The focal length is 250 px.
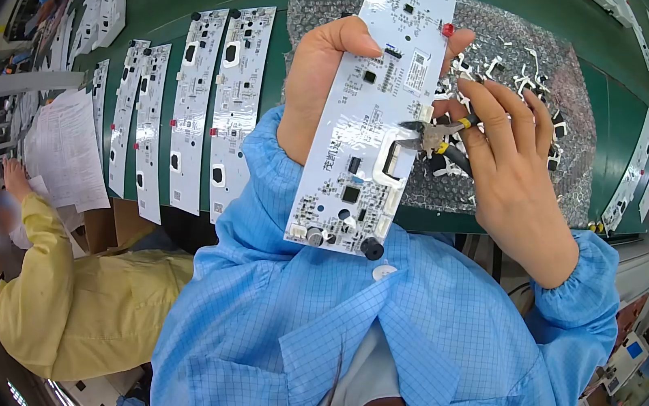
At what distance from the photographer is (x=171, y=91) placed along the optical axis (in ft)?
1.062

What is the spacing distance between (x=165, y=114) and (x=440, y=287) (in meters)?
0.452

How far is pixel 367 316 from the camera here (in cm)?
14.2

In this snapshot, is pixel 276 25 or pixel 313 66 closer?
pixel 313 66

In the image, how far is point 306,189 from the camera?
0.162 metres

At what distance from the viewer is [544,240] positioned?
0.445ft

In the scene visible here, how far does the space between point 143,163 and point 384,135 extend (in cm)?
43.9

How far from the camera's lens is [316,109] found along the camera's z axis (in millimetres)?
149

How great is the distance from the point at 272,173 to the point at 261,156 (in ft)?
0.054

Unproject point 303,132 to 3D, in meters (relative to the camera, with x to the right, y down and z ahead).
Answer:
(-0.014, -0.046, 0.158)

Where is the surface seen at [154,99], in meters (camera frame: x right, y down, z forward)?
(-0.299, -0.176, 0.333)

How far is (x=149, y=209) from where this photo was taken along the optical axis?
15.90 inches

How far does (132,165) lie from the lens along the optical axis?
15.06 inches

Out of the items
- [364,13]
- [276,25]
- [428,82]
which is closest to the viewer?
[364,13]

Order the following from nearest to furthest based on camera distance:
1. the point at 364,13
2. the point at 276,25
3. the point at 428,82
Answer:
the point at 364,13, the point at 428,82, the point at 276,25

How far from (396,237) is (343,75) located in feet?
0.473

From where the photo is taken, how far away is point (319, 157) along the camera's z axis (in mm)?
158

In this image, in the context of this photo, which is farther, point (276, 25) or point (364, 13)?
point (276, 25)

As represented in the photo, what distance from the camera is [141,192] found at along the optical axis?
39.7 centimetres

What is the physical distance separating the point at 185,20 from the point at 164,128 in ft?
0.615

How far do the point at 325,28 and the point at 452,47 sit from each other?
0.100 metres

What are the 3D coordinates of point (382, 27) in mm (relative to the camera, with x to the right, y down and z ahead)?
(39, -121, 139)
